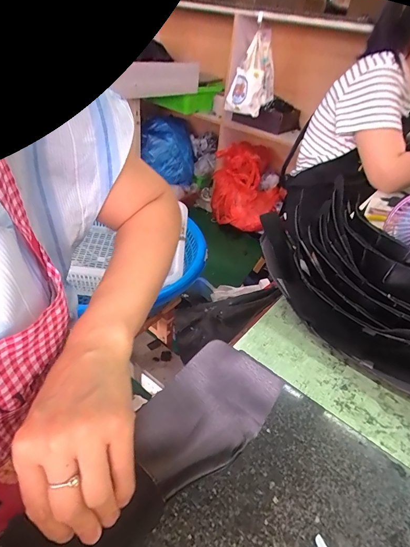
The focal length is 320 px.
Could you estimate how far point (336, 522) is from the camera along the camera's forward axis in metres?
0.247

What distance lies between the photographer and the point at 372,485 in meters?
0.271

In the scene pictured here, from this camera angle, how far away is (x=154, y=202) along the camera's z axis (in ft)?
1.119

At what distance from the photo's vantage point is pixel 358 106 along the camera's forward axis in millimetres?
803

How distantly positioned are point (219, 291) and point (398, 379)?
0.502m

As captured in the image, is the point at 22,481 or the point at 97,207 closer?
the point at 22,481

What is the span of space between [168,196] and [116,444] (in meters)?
0.249

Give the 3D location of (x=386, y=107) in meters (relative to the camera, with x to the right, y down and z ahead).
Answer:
(0.422, -0.385, 0.749)

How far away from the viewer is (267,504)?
0.251 m

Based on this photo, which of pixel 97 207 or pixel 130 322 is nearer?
pixel 130 322

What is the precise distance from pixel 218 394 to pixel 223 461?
0.152ft

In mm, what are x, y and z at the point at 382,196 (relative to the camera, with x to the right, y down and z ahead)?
(431, -187, 779)

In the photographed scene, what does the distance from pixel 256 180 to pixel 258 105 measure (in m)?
0.446

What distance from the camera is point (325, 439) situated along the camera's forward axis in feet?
0.975

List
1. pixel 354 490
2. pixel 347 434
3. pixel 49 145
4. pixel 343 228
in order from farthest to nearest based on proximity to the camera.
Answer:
1. pixel 343 228
2. pixel 347 434
3. pixel 354 490
4. pixel 49 145

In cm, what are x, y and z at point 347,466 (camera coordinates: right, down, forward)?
(12.5, 17.0, 28.1)

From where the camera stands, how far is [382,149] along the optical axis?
0.791 m

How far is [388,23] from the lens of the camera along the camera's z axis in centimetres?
75.7

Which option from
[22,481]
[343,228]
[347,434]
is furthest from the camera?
[343,228]

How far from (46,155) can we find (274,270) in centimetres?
31.8

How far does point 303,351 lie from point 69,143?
1.143 ft

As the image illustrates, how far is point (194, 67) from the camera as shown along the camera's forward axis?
69.84 inches

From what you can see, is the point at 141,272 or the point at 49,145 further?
the point at 141,272
